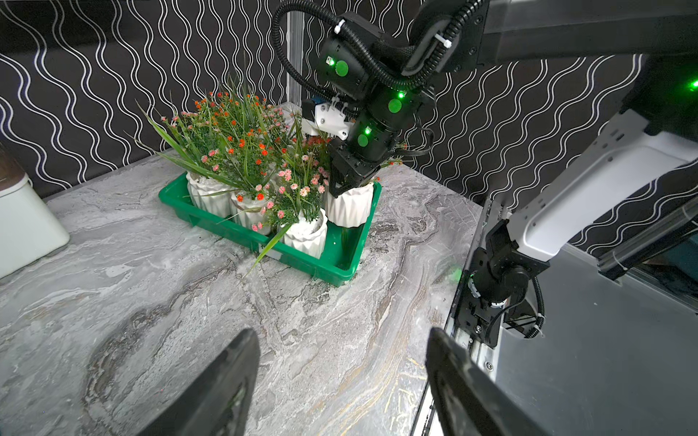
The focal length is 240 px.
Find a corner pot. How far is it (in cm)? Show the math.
Location: (349, 207)
Opposite edges: (326, 213), (371, 202)
Span in pixels = sqrt((371 - 326)**2 + (213 - 202)**2) = 46 px
Real span ~ 8.1 cm
Distance from the camera = focal length * real span / span in pixels = 240 * 8.1 / 46 = 42.3 cm
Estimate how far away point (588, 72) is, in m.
0.467
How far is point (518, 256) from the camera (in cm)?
37.5
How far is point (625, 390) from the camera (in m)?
0.404
